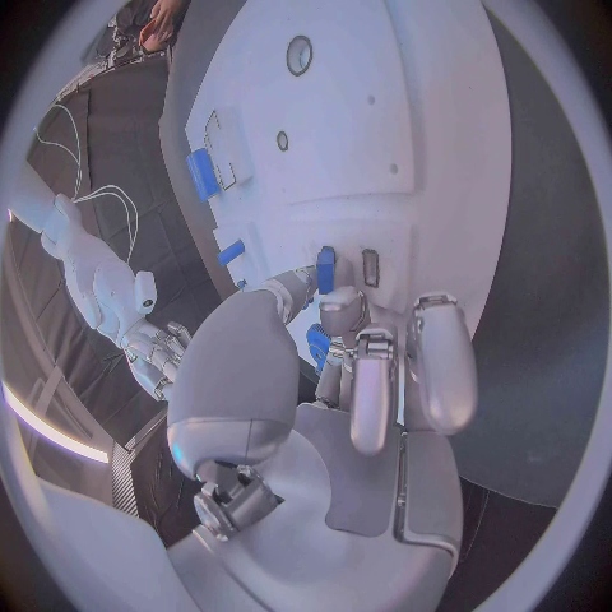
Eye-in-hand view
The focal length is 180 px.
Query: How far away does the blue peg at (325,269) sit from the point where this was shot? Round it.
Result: The blue peg at (325,269) sits about 12 cm away.
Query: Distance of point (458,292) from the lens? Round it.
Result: Its depth is about 8 cm.
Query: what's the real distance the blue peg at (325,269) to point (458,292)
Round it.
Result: I get 9 cm.
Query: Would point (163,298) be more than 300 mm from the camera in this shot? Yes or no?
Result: Yes.
